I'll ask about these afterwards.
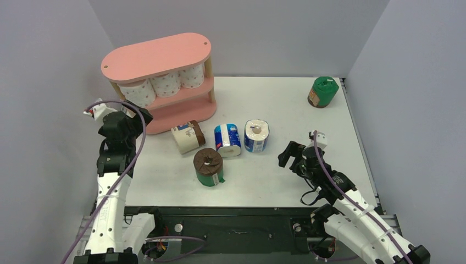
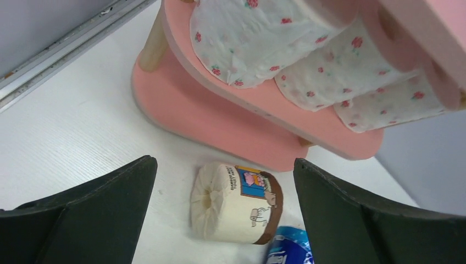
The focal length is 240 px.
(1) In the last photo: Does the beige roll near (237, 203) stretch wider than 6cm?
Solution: yes
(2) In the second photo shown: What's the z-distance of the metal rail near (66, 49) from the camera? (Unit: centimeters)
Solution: ~36.9cm
